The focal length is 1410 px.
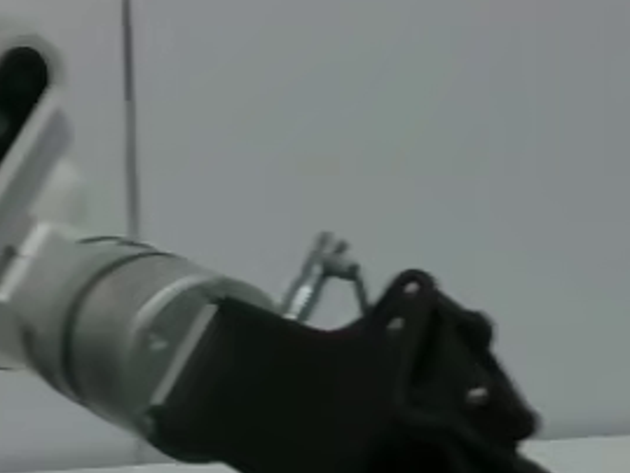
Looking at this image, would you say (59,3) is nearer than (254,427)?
No

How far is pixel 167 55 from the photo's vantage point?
2.694 ft

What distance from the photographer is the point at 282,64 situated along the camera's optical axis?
32.80 inches

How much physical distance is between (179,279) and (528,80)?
0.53m

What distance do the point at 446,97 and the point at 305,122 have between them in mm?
86

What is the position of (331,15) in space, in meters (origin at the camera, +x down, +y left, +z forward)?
(-0.128, -0.010, 0.829)

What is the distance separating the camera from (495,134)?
86.7cm

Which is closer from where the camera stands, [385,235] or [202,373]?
[202,373]

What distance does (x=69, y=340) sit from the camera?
15.37 inches

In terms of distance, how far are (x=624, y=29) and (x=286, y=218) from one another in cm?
23.3

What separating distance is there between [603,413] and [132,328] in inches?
24.86

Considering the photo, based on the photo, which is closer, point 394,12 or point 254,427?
point 254,427

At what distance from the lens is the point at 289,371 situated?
0.34 meters

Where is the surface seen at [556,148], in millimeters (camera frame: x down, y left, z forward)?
(-54, -149, 877)

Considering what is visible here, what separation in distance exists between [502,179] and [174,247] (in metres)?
0.21

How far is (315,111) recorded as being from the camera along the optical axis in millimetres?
846

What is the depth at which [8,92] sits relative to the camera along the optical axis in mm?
354

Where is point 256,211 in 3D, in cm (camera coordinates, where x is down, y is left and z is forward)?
(-1.5, 3.5, 86.0)

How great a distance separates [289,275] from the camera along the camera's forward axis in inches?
34.48

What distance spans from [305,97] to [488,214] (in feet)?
0.46

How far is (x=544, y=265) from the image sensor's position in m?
0.90
